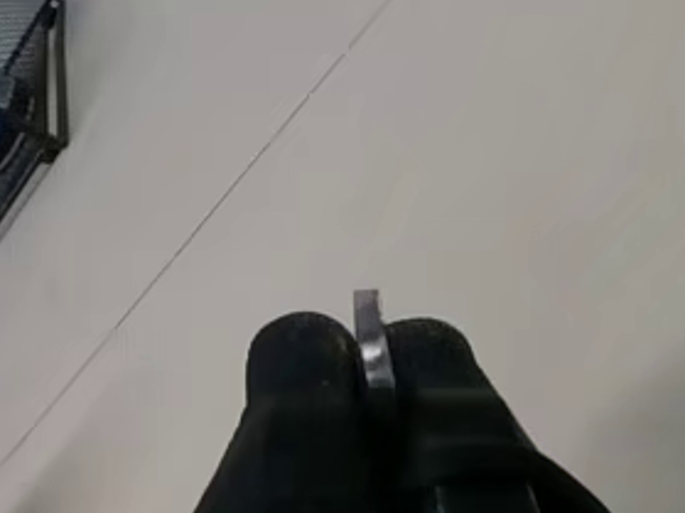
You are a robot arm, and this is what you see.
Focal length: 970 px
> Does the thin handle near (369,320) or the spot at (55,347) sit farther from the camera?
the spot at (55,347)
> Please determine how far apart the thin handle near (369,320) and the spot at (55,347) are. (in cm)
~27.4 cm
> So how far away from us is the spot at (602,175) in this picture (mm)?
~175 mm
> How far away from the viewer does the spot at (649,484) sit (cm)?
~13.9 cm
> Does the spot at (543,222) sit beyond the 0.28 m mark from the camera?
no
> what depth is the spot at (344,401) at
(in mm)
~79 mm
